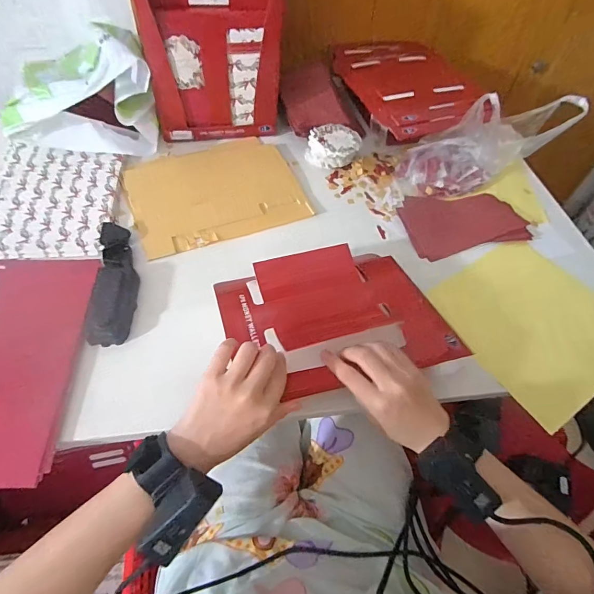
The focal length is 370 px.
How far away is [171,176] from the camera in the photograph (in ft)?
2.011

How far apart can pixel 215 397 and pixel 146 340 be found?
0.182 metres

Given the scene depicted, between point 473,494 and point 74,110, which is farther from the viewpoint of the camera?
point 74,110

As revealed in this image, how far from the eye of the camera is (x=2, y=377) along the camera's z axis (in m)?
0.420

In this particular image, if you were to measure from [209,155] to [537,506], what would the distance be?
0.652m

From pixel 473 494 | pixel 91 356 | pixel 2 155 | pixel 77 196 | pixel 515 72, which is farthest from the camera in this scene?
pixel 515 72

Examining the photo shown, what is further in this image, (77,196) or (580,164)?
(580,164)

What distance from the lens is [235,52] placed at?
1.906ft

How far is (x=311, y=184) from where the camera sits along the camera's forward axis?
2.085 ft

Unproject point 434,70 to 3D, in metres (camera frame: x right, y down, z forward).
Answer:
(0.247, -0.410, 0.726)

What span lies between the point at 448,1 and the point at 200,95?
1.867ft

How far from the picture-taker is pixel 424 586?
39.8cm

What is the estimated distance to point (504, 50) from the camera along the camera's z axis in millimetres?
918

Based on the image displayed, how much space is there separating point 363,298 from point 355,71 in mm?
517

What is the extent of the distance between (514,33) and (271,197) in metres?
0.739

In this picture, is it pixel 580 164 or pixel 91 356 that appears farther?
pixel 580 164

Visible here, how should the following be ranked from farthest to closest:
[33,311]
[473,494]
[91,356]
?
[33,311], [91,356], [473,494]

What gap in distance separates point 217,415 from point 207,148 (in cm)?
51.7

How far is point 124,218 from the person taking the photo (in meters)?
0.550

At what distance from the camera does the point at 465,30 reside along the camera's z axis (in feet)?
2.849

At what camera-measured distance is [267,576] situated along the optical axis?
38.8 cm

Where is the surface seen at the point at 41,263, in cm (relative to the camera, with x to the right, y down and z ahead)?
(-35.9, -4.5, 50.5)

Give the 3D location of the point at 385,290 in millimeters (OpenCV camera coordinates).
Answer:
(105, -5, 457)
